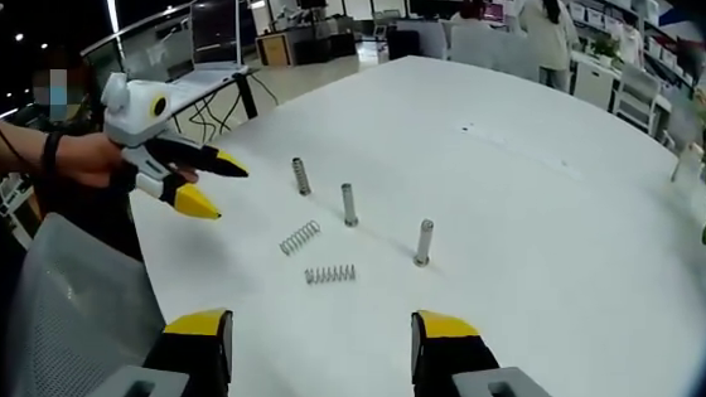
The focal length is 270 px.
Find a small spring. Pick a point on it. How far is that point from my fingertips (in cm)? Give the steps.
Where the fingertips would meet: at (324, 321), depth ≈ 12.5 cm
Small spring: at (308, 231), depth ≈ 33.5 cm
Ahead = object depth - fingertip depth = 33.5 - 12.5 = 21.0 cm
Right of the fingertips ≈ -1.5 cm
Down from the fingertips ≈ -2.2 cm
Distance = sqrt(ahead^2 + right^2 + down^2) = sqrt(21.0^2 + (-1.5)^2 + (-2.2)^2) = 21.2 cm
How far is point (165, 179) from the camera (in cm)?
23.6
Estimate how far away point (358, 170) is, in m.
0.415
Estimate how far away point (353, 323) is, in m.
0.231
